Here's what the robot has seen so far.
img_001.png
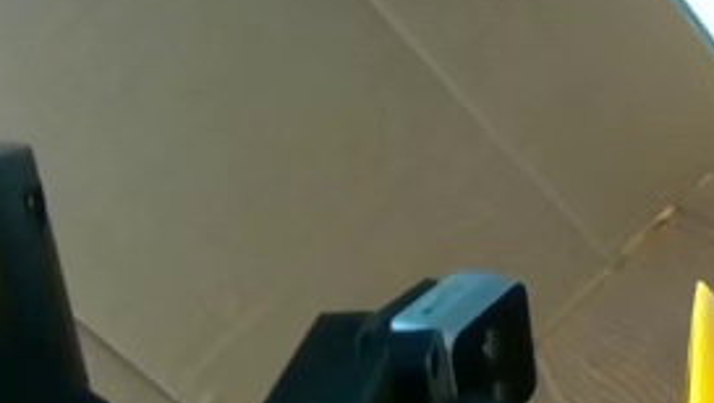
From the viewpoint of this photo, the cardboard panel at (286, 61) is 0.77m away.
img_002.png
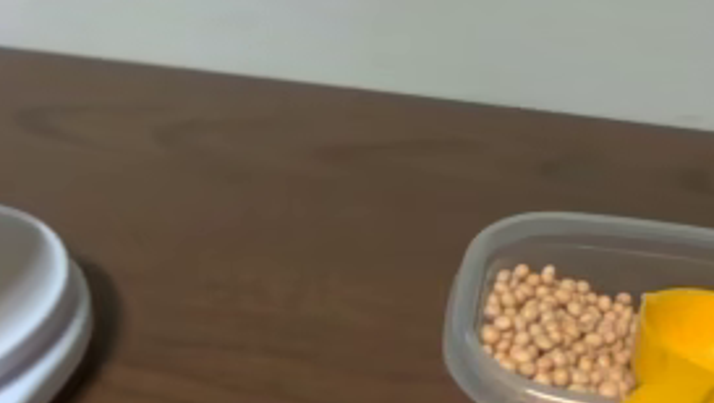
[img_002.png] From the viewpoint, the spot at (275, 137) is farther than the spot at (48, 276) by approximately 0.20m.
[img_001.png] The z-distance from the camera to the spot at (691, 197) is 0.80m.
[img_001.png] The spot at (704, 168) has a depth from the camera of 0.80m.
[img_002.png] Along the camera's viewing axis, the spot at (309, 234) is 0.47m out.
